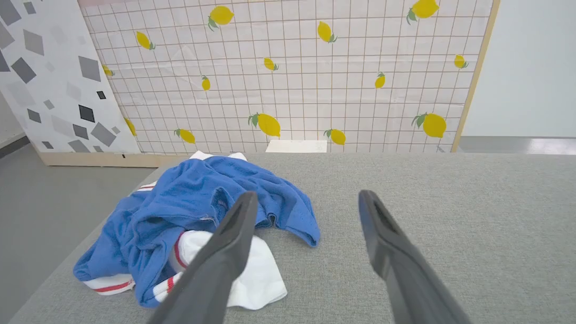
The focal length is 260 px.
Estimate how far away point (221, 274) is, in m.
0.073
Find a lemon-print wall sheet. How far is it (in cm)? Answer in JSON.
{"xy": [342, 72], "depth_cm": 82.6}
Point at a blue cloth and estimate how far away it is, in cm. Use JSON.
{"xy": [198, 189], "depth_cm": 30.9}
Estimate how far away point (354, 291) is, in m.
0.226
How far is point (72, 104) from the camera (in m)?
0.987
